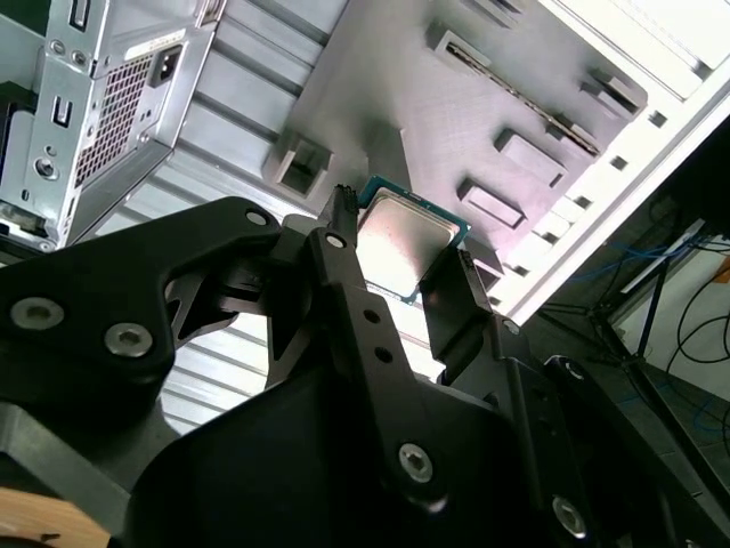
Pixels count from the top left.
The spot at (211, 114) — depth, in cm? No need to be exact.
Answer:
34 centimetres
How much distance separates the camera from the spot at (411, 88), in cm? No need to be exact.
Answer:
32 centimetres
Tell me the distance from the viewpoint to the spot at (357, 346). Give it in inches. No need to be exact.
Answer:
3 inches
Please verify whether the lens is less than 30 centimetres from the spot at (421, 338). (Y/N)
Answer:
N
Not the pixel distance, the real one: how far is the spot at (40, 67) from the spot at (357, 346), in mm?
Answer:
179 millimetres
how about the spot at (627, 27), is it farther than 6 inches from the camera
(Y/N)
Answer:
Y
